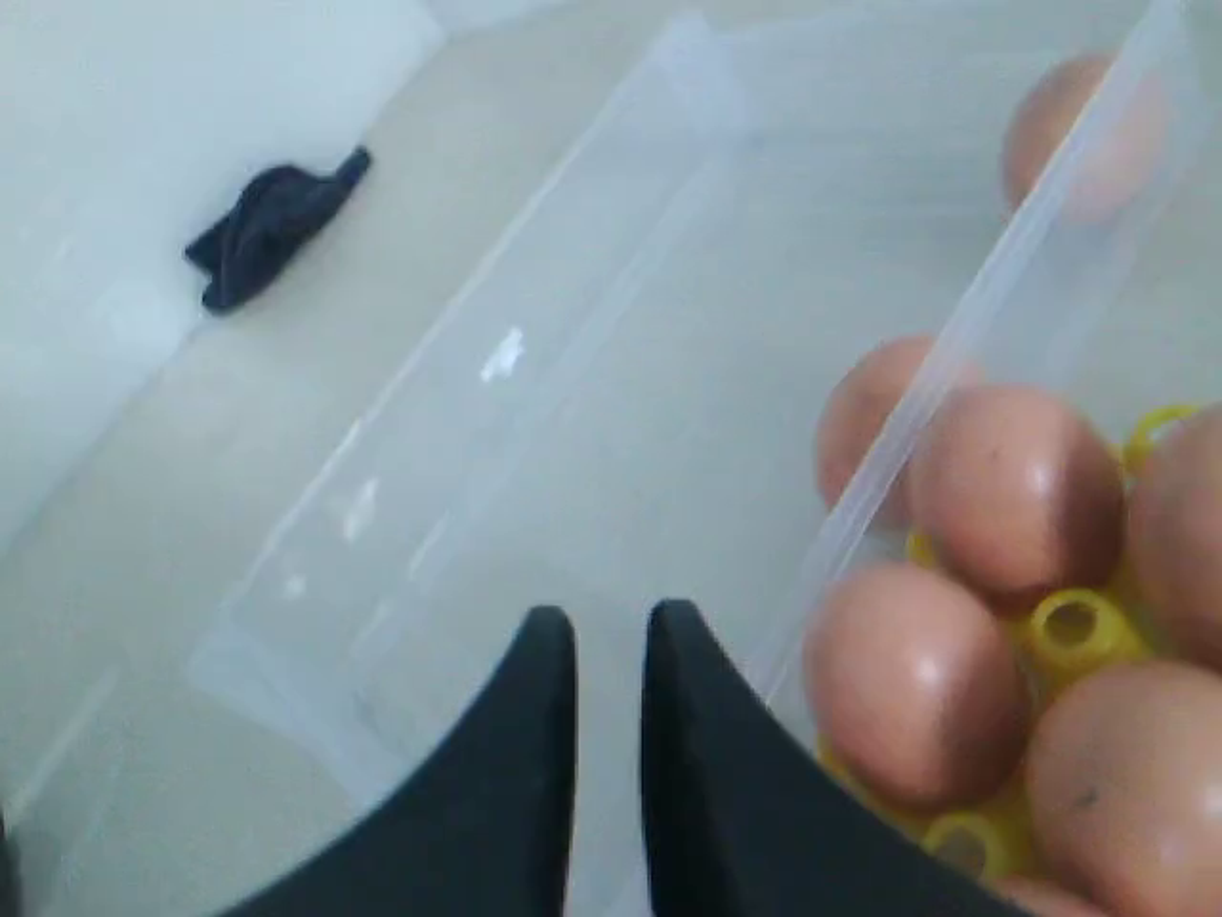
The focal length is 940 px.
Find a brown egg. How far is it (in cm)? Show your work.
Location: (919, 698)
Edge pixels: (821, 734), (1007, 641)
Size in pixels = sqrt((1007 - 821)^2 + (734 - 641)^2) = 208 px
True size ≈ 4.2 cm
Distance = focal length * true size / size in pixels = 940 * 4.2 / 208 = 19.0 cm
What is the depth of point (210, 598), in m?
0.545
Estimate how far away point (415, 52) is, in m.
1.010
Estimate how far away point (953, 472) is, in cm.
20.4
